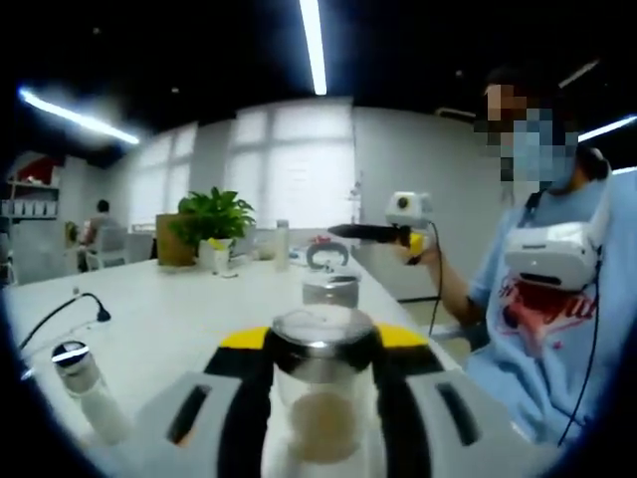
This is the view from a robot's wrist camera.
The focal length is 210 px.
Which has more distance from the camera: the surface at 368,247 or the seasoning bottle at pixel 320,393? the surface at 368,247
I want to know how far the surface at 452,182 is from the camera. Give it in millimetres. 2354 millimetres
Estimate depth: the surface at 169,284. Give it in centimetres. 53.0 centimetres
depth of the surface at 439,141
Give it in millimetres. 2355 millimetres
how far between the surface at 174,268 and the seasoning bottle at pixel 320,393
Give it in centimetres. 97.4 centimetres
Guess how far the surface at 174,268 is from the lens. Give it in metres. 0.773 metres
